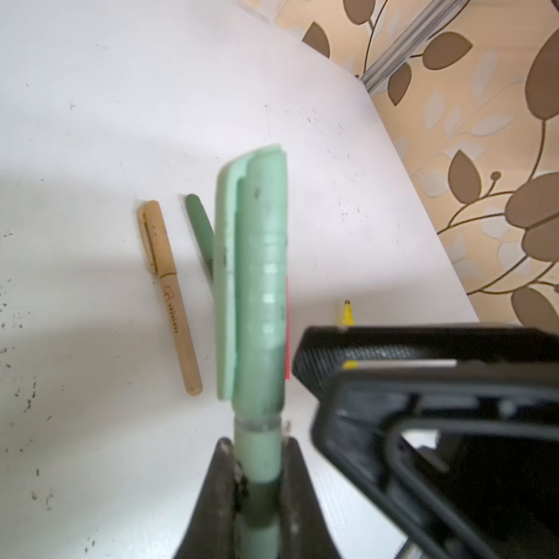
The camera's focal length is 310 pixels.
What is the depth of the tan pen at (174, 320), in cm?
21.0
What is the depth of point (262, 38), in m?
0.501
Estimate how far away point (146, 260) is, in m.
0.226
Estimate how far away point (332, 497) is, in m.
0.245
